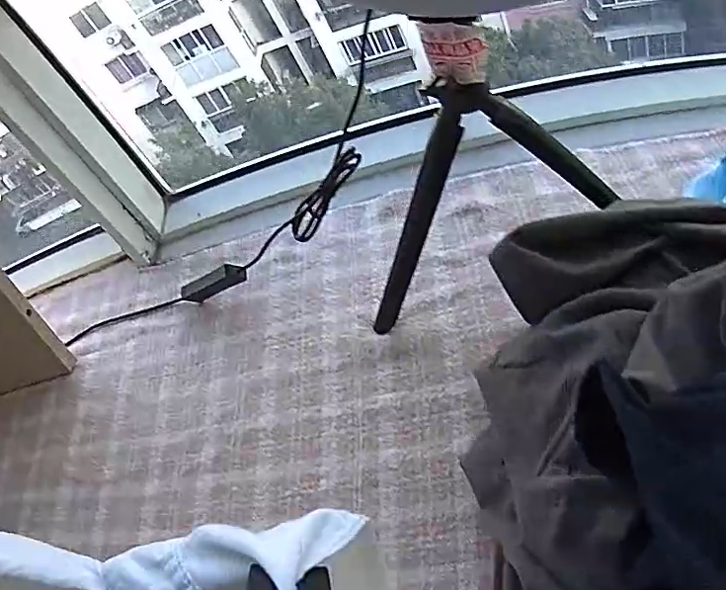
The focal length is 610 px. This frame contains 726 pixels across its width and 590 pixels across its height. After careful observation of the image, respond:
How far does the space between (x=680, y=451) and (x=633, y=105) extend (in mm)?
404

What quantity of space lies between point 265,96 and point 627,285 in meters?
0.356

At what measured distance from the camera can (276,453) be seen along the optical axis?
1.293 ft

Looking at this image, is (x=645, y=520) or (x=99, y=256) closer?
(x=645, y=520)

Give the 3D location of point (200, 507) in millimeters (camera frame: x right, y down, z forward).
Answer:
(-111, 143, 385)

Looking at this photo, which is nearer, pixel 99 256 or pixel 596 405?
pixel 596 405

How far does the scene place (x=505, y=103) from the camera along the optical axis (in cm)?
35.0

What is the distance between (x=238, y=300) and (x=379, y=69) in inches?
9.32

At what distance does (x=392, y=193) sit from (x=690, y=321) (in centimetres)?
30.6

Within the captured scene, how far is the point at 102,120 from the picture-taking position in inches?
20.38

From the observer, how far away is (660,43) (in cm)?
46.8

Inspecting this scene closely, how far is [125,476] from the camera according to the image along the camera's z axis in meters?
0.423

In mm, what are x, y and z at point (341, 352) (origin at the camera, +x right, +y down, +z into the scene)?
(-15, 41, 430)

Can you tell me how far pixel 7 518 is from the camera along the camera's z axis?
438mm

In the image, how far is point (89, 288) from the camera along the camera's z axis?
59.3 cm

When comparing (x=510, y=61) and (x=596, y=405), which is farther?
(x=510, y=61)

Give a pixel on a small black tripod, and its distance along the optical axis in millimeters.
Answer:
(422, 208), 380 millimeters

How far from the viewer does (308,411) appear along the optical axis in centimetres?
40.7
